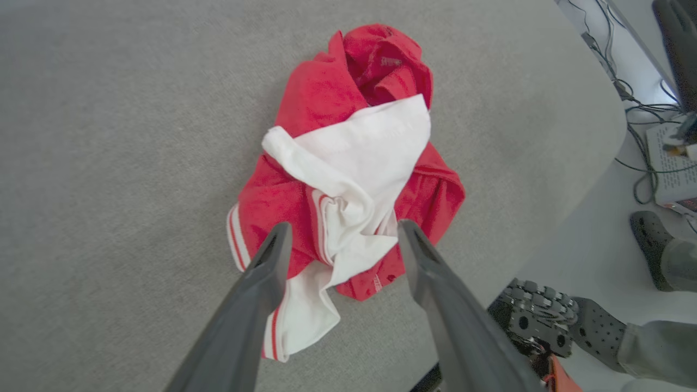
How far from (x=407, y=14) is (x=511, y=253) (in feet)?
1.030

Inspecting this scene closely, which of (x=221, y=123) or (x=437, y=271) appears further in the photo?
(x=221, y=123)

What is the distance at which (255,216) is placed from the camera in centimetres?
16.1

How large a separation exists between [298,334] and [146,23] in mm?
299

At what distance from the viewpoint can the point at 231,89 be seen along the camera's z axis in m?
0.238

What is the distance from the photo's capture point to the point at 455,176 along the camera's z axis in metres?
0.250

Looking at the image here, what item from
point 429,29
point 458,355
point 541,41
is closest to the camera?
point 458,355

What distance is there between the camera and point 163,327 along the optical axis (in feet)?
0.605

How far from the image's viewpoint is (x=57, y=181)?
0.610 ft

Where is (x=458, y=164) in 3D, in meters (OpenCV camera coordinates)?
(0.124, -0.028, 0.297)

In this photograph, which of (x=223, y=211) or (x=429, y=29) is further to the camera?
(x=429, y=29)

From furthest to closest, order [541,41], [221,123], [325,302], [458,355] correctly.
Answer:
[541,41], [221,123], [325,302], [458,355]

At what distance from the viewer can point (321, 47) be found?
0.274 m

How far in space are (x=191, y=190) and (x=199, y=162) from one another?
2.4 cm

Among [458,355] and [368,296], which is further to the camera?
[368,296]

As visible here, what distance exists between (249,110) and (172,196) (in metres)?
0.094

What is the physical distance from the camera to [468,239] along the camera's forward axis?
0.943 feet

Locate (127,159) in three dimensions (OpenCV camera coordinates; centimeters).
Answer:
(-16.9, -2.3, 20.1)

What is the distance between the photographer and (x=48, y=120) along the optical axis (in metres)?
0.195

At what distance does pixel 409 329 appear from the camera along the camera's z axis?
9.86 inches

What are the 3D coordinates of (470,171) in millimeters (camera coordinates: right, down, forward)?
(140, -20, 302)

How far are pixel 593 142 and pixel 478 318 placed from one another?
1.597 ft

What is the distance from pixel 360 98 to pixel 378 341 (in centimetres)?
20.7
